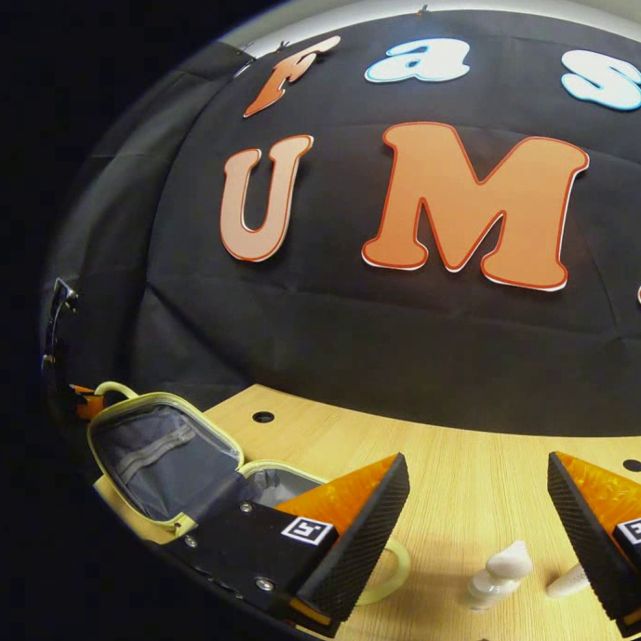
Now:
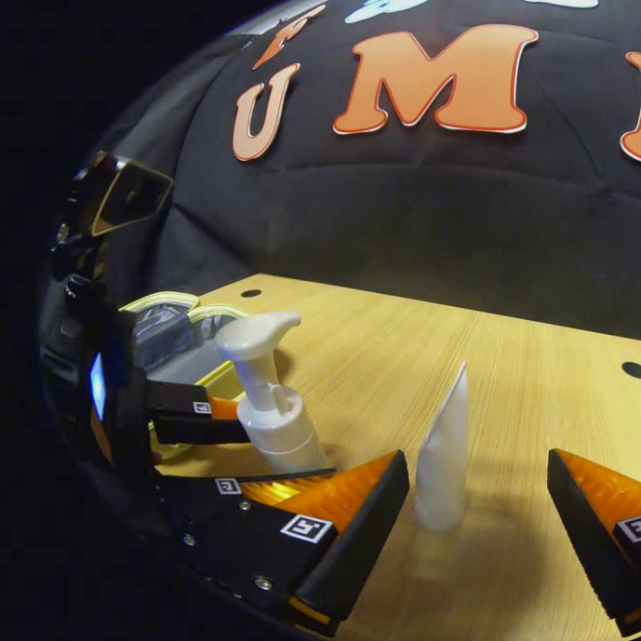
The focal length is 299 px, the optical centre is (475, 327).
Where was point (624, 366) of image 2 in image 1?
[625, 463]
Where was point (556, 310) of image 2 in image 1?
[567, 427]
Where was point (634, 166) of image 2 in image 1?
out of view
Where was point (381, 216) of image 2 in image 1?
[413, 357]
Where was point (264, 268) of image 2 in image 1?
[262, 380]
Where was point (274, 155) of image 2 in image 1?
[281, 265]
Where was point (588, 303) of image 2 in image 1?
[593, 420]
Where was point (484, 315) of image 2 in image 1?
[507, 438]
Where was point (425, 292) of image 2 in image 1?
[452, 421]
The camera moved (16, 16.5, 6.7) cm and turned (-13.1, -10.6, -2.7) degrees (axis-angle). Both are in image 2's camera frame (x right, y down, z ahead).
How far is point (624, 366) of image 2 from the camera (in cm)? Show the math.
Same point in image 1: (625, 463)
Lens distortion: too large to triangulate
Depth by eye ≈ 45.5 cm
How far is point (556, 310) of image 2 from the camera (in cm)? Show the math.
Same point in image 1: (567, 427)
Lens distortion: too large to triangulate
Depth by eye ≈ 54.8 cm
